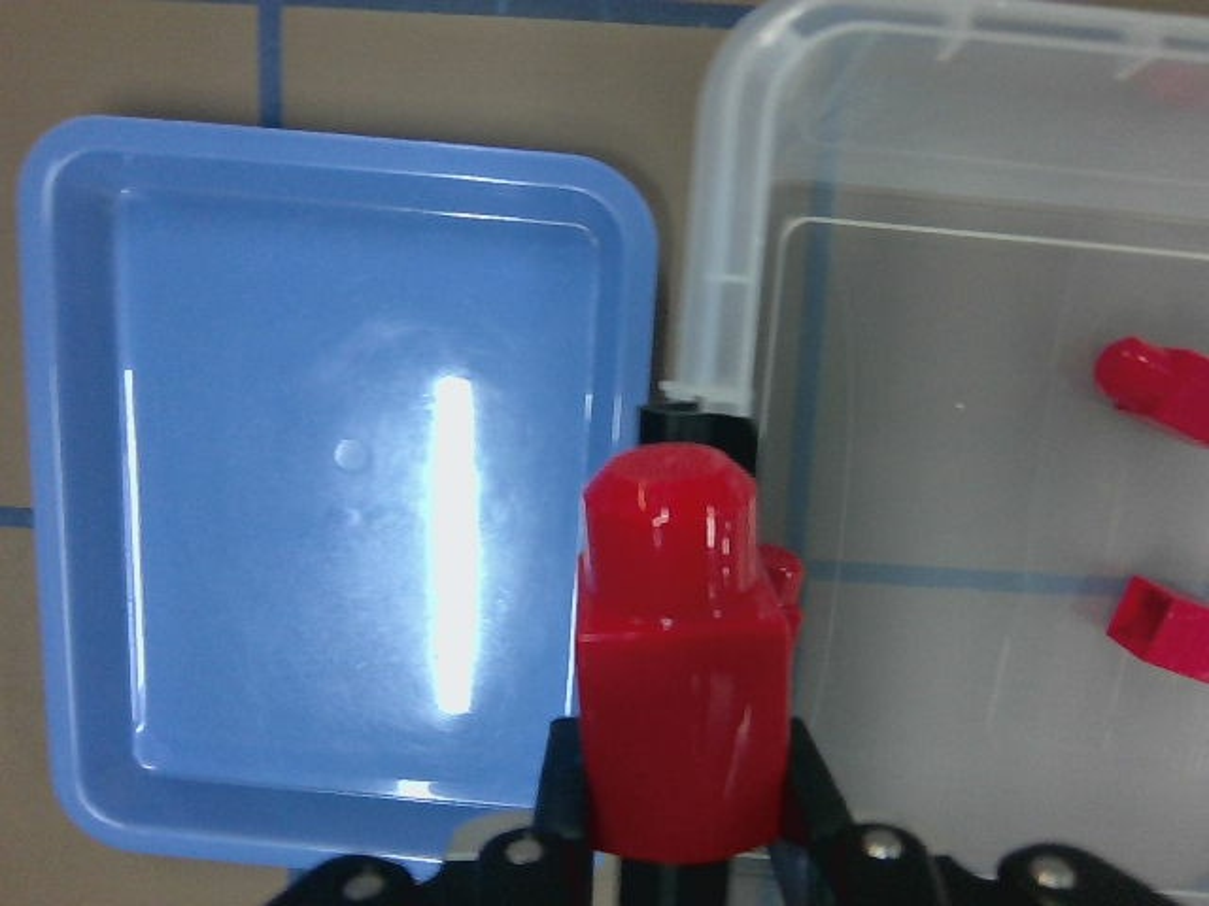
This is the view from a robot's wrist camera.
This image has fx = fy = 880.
Determine the length of the red block at x=690, y=618. -> 6.7 centimetres
Does a 1 centimetre opening suffice to grasp the red block at x=690, y=618 across its width? True or false? -> false
Where along the depth axis is the red block at x=690, y=618, counting from the camera? -> 13.5 centimetres
